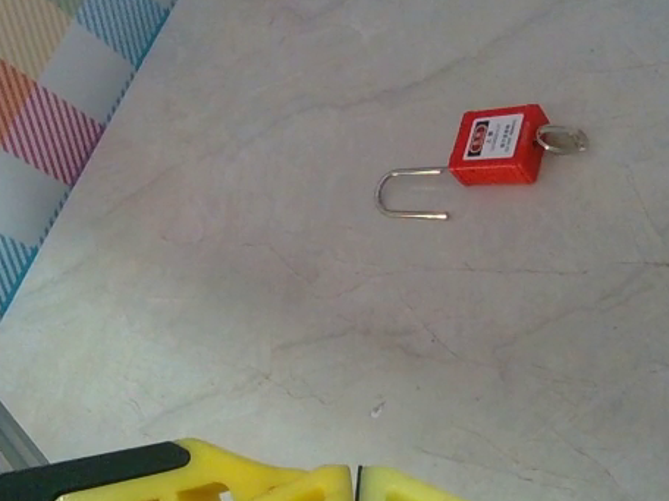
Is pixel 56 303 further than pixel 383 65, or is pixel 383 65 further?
pixel 56 303

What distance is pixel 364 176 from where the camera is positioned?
393mm

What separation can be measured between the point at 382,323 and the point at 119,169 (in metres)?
0.408

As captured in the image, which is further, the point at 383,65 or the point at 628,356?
the point at 383,65

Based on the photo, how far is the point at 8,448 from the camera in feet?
1.725

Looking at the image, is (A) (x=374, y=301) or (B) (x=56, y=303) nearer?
(A) (x=374, y=301)

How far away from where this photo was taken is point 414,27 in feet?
1.407

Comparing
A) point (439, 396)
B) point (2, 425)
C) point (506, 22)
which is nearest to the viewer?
point (439, 396)

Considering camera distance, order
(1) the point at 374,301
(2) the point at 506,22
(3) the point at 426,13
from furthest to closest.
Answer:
(3) the point at 426,13 > (2) the point at 506,22 > (1) the point at 374,301

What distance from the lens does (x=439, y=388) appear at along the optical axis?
0.961 ft

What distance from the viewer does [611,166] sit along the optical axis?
289mm

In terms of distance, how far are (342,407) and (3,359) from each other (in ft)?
1.484

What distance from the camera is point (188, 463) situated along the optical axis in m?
0.119

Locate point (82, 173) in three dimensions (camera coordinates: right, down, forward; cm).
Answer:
(-29.3, -8.9, 68.0)

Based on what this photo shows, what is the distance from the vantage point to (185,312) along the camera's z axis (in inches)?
17.65

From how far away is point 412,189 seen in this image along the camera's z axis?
1.188 feet

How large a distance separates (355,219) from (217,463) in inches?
10.68

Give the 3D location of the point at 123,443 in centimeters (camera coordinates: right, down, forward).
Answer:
(-15.8, 14.5, 42.8)

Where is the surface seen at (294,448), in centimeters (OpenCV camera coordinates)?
(-2.4, 11.6, 33.2)

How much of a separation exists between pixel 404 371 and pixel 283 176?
19.9 cm

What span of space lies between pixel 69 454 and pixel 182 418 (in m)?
0.136

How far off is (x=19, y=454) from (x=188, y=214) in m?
0.265

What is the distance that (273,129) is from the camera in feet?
1.578
